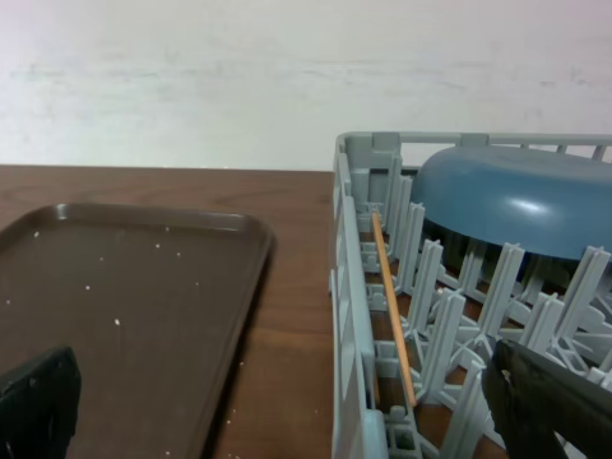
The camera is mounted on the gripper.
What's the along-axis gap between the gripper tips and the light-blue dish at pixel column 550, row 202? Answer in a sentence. Depth-wise, along the approach, the light-blue dish at pixel column 550, row 202 lies in front of the fingers by 7.8 inches.
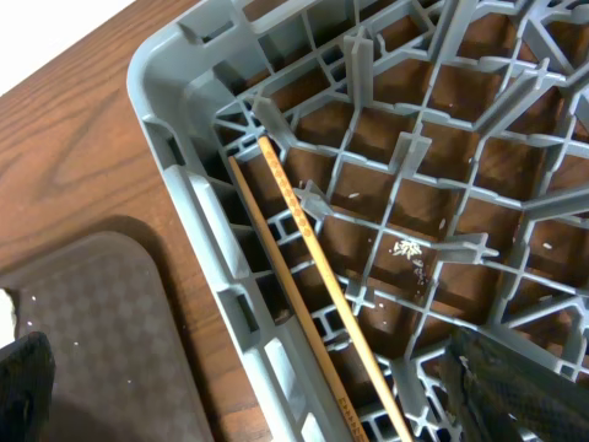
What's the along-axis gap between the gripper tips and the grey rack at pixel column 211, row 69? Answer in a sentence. Depth-wise, along the approach, the grey rack at pixel column 211, row 69 lies in front of the fingers by 7.3 inches.
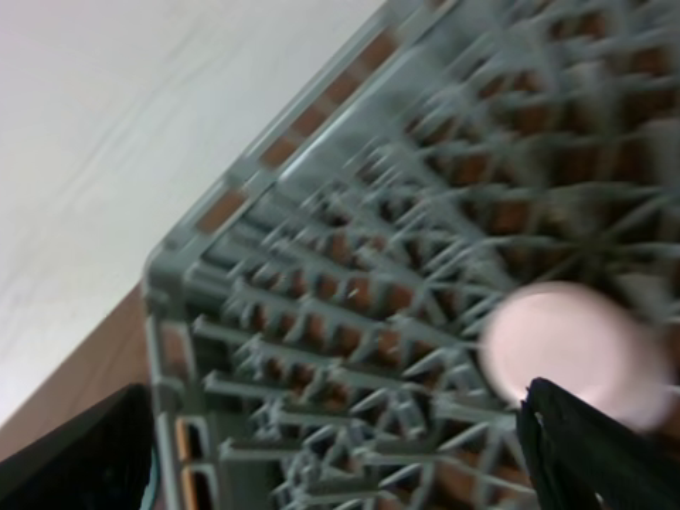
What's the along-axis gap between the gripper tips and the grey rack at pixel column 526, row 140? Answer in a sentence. Depth-wise, along the approach, the grey rack at pixel column 526, row 140 lies in front of the fingers by 10.6 inches.
